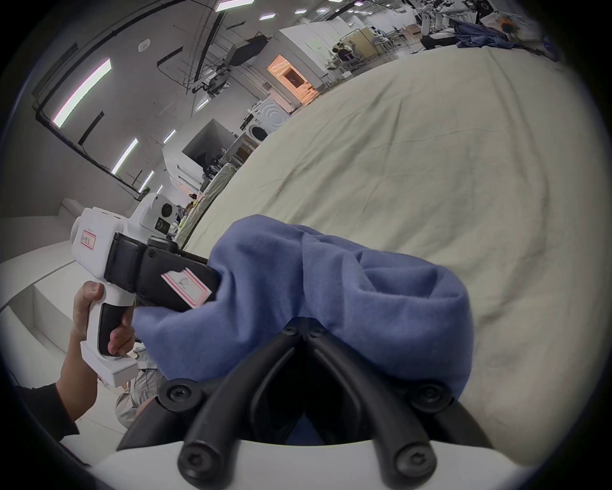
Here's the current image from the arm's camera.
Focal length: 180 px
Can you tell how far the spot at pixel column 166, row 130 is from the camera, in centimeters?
Depth: 483.9 cm.
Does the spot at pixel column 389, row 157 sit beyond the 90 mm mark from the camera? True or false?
True
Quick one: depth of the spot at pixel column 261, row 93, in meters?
5.453 m.
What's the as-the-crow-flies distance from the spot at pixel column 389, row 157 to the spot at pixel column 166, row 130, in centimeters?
861.6 cm
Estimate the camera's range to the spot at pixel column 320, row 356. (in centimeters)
7.1 cm or so.
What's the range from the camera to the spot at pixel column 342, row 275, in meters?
Roughly 0.095 m from the viewpoint.
